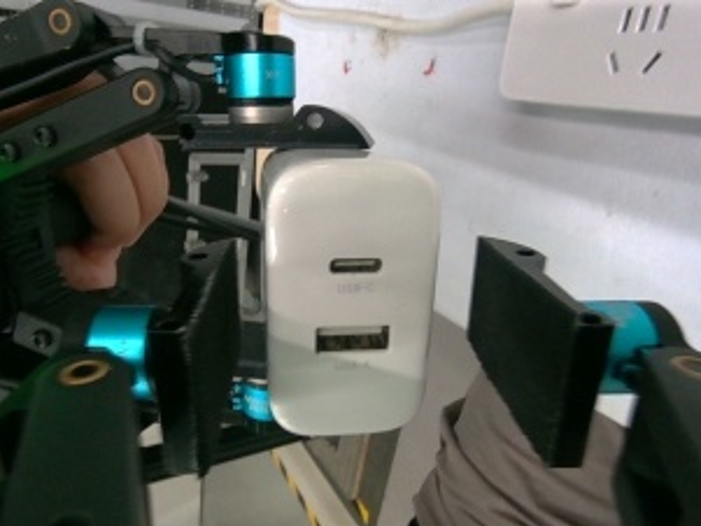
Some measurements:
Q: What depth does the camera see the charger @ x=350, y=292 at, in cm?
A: 10.7
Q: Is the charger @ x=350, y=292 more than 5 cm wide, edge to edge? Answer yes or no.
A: No
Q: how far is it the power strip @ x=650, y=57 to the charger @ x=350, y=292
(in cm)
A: 15.4
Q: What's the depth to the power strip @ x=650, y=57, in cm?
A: 17.6
